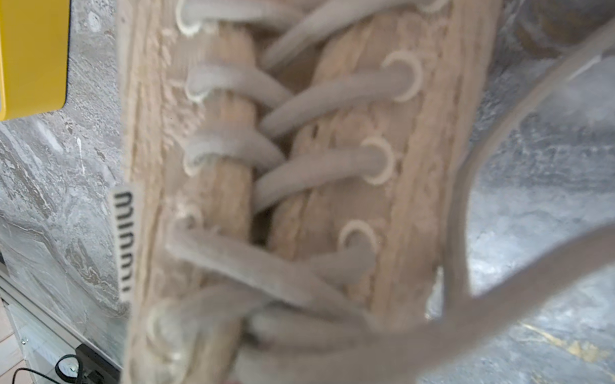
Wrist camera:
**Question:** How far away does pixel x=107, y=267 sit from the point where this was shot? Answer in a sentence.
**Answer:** The depth is 10.7in.

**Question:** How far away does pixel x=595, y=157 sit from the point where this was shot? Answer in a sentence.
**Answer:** The depth is 4.9in.

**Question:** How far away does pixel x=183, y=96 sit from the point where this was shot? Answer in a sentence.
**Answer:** The depth is 2.7in.

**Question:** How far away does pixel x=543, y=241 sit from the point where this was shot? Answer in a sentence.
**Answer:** The depth is 5.4in.

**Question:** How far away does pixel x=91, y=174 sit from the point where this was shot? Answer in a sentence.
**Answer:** The depth is 9.2in.

